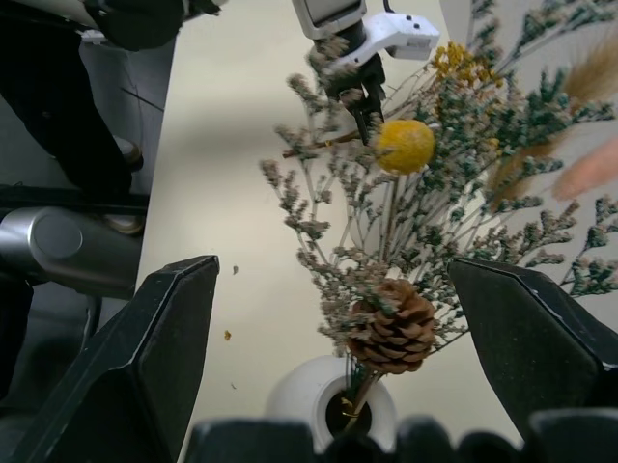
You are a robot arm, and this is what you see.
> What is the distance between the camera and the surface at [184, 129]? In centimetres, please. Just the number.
41.7
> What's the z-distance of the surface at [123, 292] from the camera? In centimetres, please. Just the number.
53.3
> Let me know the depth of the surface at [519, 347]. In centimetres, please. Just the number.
7.6
